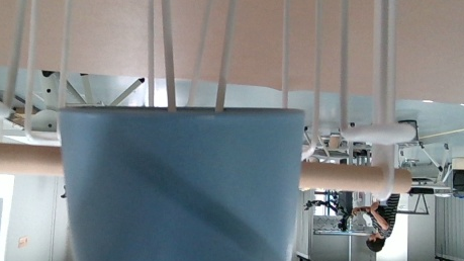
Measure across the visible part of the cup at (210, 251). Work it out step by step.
Physical size ≈ 7.2 cm
Opposite edges: (74, 251), (291, 251)
Apparent size = 291 - 74 = 217 px
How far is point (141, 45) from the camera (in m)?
0.482
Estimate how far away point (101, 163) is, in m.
0.108
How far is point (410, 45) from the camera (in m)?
0.452
